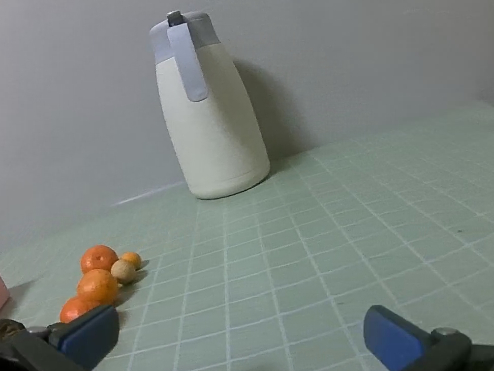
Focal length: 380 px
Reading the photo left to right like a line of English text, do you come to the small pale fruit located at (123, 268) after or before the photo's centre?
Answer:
before
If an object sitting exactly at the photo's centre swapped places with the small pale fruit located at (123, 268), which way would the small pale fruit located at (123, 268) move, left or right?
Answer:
right
